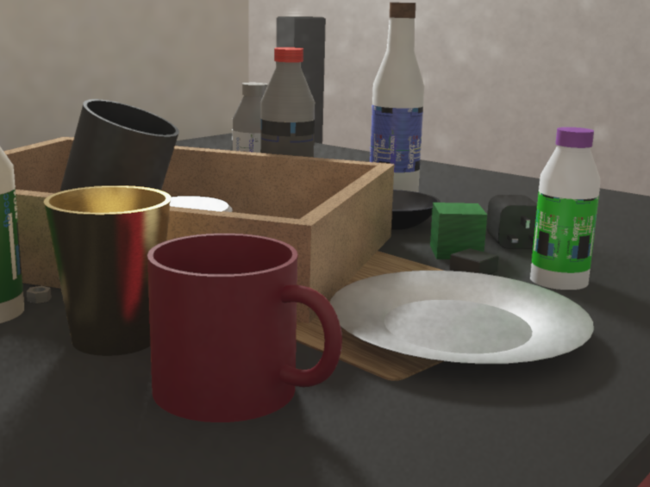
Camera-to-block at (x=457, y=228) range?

approximately 79.5 cm

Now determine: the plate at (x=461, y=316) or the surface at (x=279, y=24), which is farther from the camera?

the surface at (x=279, y=24)

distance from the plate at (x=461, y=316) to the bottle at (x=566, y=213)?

approximately 14.4 cm

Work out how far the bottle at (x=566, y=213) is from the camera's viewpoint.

approximately 70.9 cm

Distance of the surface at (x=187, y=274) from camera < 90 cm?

yes

